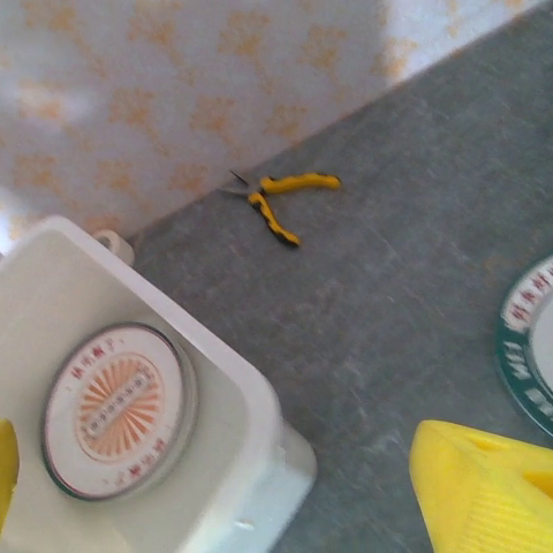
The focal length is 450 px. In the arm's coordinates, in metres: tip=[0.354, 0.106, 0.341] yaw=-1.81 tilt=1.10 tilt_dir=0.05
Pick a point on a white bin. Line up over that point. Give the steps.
White bin: at (241, 478)
Spot straight below the gripper: (425, 526)
Offset right in the picture: about -0.063 m
Offset up in the picture: about 0.015 m
Picture right, in the arm's axes = (cos(yaw), sin(yaw)) = (cos(-1.81), sin(-1.81)) = (-0.237, -0.972)
Picture up, in the arm's axes = (-sin(yaw), cos(yaw)) = (0.972, -0.237)
Move = offset right * picture right + offset up * picture up = -0.063 * (-0.237, -0.972) + 0.015 * (0.972, -0.237) = (0.030, 0.058) m
Target = tip + move = (0.354, 0.106) + (0.030, 0.058) = (0.384, 0.164) m
Distance to move = sqrt(0.030^2 + 0.058^2) = 0.065 m
Lined up before moving (within 0.02 m)? 0.065 >= 0.02, so no
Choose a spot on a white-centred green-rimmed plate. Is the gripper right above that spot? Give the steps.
White-centred green-rimmed plate: at (538, 317)
Spot straight below the gripper: (425, 526)
Offset right in the picture: about 0.119 m
Offset up in the picture: about 0.141 m
Picture right, in the arm's axes = (cos(yaw), sin(yaw)) = (cos(-1.81), sin(-1.81)) = (-0.237, -0.972)
Picture up, in the arm's axes = (-sin(yaw), cos(yaw)) = (0.972, -0.237)
Move = offset right * picture right + offset up * picture up = 0.119 * (-0.237, -0.972) + 0.141 * (0.972, -0.237) = (0.109, -0.149) m
Target = tip + move = (0.354, 0.106) + (0.109, -0.149) = (0.463, -0.043) m
Distance to move = sqrt(0.109^2 + (-0.149)^2) = 0.185 m
Lined up (within 0.02 m)? 0.185 >= 0.02, so no
